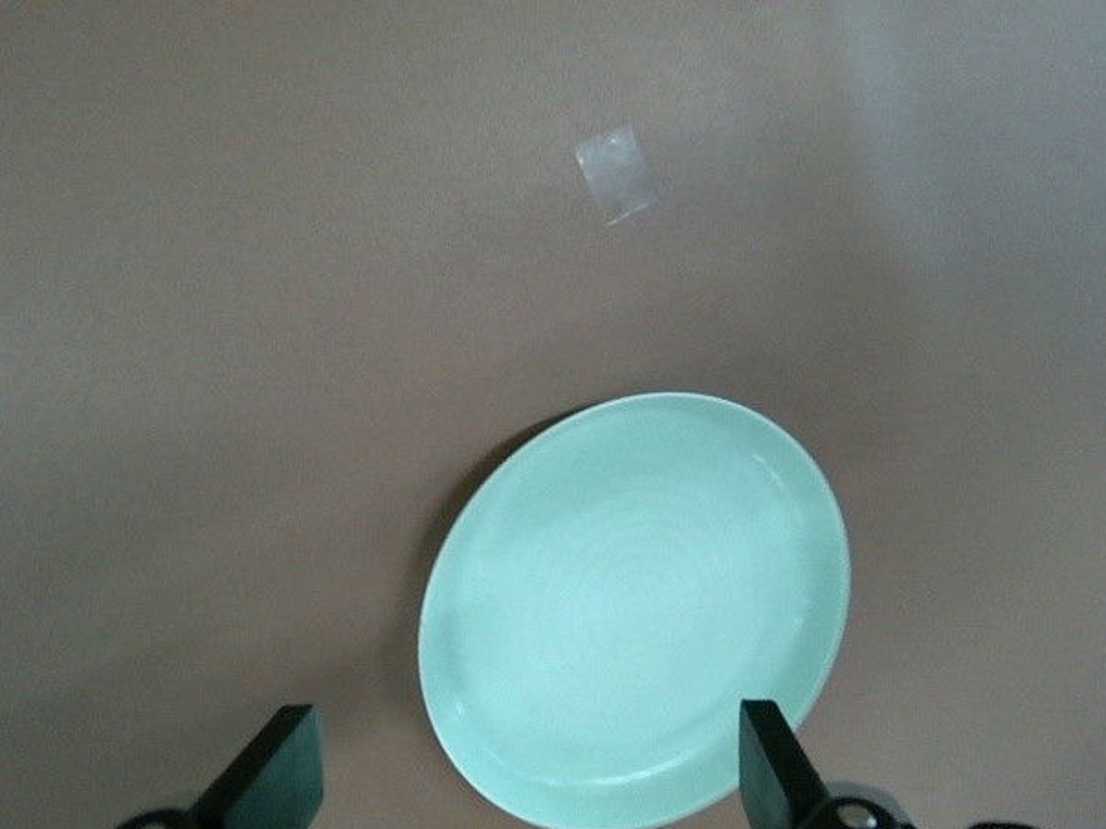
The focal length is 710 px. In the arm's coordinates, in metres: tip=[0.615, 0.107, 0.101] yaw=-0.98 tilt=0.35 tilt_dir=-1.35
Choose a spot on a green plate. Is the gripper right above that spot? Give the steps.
Green plate: pixel (637, 607)
Going straight down, the gripper lands at: (458, 562)
Offset right in the picture ~ 0.073 m
Offset up in the picture ~ -0.032 m
Picture right, in the arm's axes = (cos(yaw), sin(yaw)) = (cos(-0.98), sin(-0.98)) = (0.557, -0.830)
Picture up, in the arm's axes = (-sin(yaw), cos(yaw)) = (0.830, 0.557)
Move = offset right * picture right + offset up * picture up = 0.073 * (0.557, -0.830) + (-0.032) * (0.830, 0.557) = (0.014, -0.078) m
Target = tip + move = (0.615, 0.107) + (0.014, -0.078) = (0.629, 0.029) m
Distance to move = sqrt(0.014**2 + (-0.078)**2) = 0.079 m
Lined up (within 0.02 m)? 0.079 >= 0.02, so no
